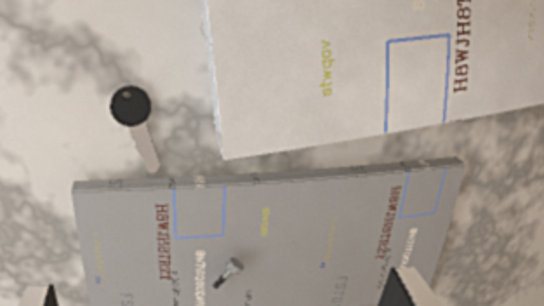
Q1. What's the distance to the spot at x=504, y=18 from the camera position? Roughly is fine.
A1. The camera's distance to the spot at x=504, y=18 comes out to 0.21 m.

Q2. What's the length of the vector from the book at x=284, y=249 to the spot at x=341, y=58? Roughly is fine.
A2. From the book at x=284, y=249 to the spot at x=341, y=58 it is 0.11 m.

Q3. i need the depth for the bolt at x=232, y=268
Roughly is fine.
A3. The camera sees the bolt at x=232, y=268 at a depth of 0.24 m.

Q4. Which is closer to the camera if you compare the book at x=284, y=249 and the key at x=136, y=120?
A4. In the depth comparison of the book at x=284, y=249 and the key at x=136, y=120, the closer one is the key.

